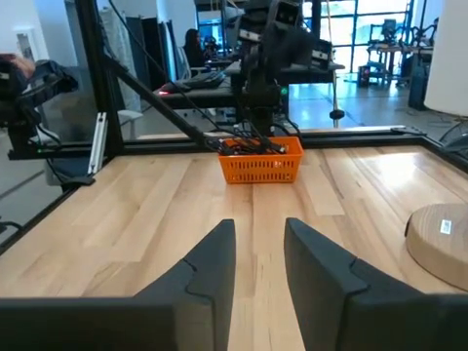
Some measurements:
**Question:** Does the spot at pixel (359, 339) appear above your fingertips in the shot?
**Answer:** no

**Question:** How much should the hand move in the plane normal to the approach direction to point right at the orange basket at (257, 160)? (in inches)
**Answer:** right: 1.4, down: 4.3

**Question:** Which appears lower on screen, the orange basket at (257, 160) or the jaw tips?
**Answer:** the jaw tips

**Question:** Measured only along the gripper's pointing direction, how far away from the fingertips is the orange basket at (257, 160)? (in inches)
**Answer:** 16.9

